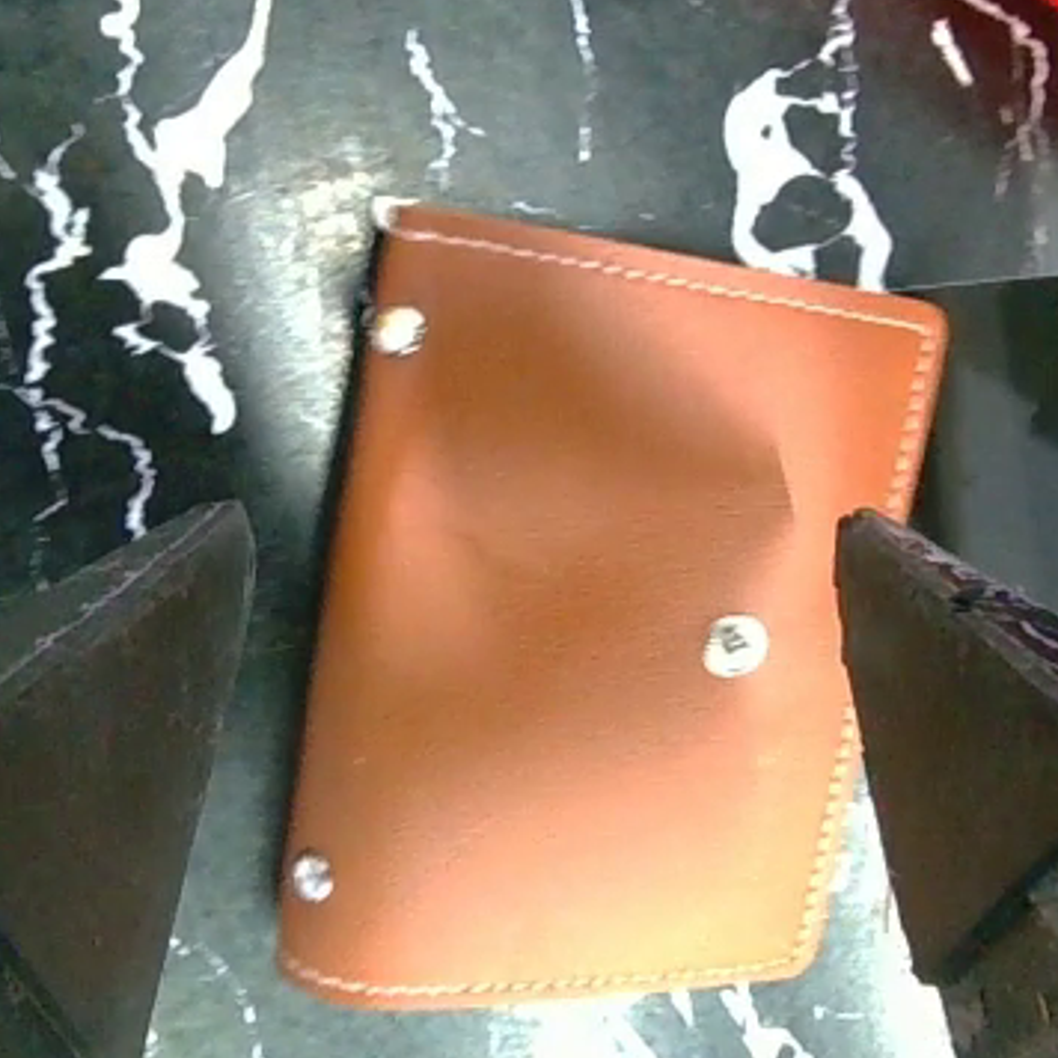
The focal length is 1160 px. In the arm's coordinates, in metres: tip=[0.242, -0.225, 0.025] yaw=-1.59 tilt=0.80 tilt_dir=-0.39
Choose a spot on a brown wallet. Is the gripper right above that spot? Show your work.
Brown wallet: pixel (581, 753)
Where the gripper would land: (533, 535)
Offset right in the picture ≈ 0.008 m
Offset up in the picture ≈ -0.032 m
Picture right, in the arm's axes = (cos(yaw), sin(yaw)) = (cos(-1.59), sin(-1.59)) = (-0.019, -1.000)
Picture up, in the arm's axes = (-sin(yaw), cos(yaw)) = (1.000, -0.019)
Move = offset right * picture right + offset up * picture up = 0.008 * (-0.019, -1.000) + (-0.032) * (1.000, -0.019) = (-0.032, -0.007) m
Target = tip + move = (0.242, -0.225) + (-0.032, -0.007) = (0.210, -0.232) m
Length of the move = sqrt((-0.032)^2 + (-0.007)^2) = 0.033 m
Lined up (within 0.02 m)? 0.033 >= 0.02, so no
